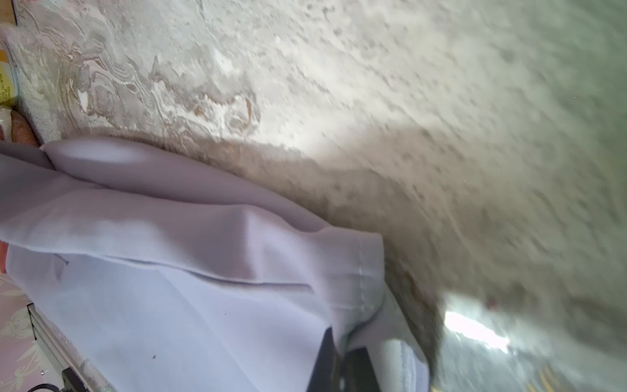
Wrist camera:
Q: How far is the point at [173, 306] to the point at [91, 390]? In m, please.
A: Around 0.380 m.
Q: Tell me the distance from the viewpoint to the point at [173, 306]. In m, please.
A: Around 0.227 m.
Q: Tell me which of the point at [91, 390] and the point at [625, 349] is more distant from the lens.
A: The point at [91, 390].
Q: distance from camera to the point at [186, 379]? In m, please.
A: Around 0.233 m.
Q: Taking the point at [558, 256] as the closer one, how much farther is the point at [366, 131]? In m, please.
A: Around 0.031 m.
